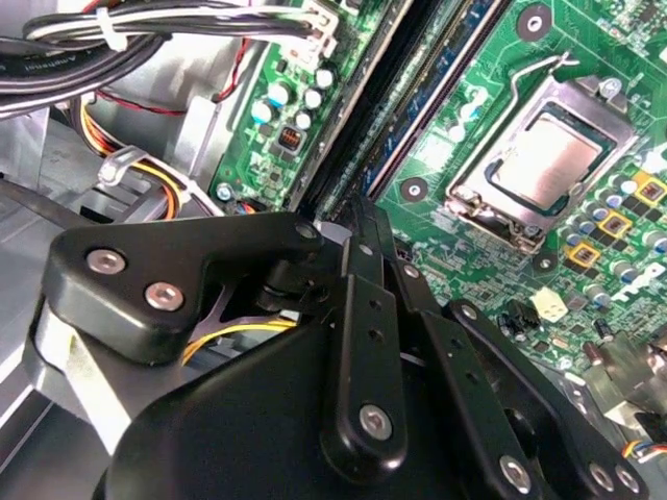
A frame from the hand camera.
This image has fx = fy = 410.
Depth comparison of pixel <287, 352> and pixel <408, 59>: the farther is pixel <408, 59>.
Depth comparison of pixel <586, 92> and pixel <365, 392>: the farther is pixel <586, 92>.
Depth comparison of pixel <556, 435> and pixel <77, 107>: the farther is pixel <77, 107>.
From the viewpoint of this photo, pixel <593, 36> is 145 millimeters away.
